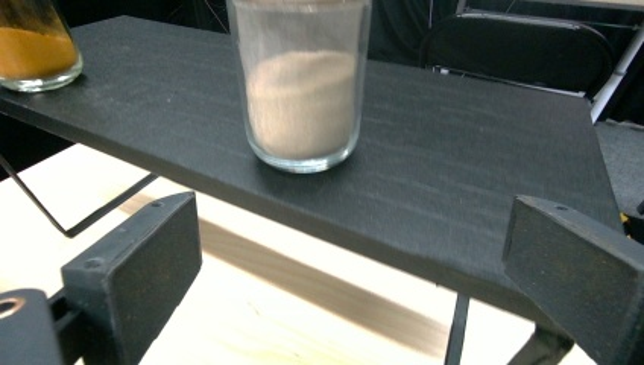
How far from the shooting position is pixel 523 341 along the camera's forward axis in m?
0.292

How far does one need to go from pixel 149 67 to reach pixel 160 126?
0.357ft

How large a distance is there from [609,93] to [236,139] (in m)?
2.177

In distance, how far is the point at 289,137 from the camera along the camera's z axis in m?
0.166

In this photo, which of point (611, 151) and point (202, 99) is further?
point (611, 151)

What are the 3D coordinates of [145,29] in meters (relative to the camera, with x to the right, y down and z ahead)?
(-0.198, -0.173, 0.369)

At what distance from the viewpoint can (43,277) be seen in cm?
34.4

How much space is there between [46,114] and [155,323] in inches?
8.49

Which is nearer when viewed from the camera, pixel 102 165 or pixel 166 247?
pixel 166 247

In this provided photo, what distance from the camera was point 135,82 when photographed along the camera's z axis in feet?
0.845

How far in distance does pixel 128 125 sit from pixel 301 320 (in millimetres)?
218

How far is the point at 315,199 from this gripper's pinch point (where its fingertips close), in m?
0.050

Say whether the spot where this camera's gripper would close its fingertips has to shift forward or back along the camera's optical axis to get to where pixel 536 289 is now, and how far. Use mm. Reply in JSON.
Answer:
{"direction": "back", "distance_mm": 29}

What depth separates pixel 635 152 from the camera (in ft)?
4.923

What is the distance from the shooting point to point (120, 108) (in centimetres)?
22.4

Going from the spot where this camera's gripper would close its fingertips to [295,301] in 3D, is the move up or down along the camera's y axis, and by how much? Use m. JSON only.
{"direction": "down", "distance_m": 0.107}

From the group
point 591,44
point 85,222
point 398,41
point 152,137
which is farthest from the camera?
point 398,41

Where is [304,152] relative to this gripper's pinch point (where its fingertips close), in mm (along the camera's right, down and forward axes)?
(-17, -24, 58)

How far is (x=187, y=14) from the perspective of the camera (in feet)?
5.422

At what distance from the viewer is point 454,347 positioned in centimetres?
28.6

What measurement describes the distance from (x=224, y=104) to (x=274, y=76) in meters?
0.096

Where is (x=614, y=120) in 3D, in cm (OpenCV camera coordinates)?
(159.7, -34.0, 178.0)

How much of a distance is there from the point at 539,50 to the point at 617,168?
96.2 cm

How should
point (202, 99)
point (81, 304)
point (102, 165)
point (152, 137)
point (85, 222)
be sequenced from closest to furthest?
point (81, 304) → point (152, 137) → point (202, 99) → point (85, 222) → point (102, 165)

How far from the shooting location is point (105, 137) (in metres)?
0.197

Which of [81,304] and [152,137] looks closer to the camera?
[81,304]

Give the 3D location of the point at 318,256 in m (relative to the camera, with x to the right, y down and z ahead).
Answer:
(-0.003, 0.080, 0.364)
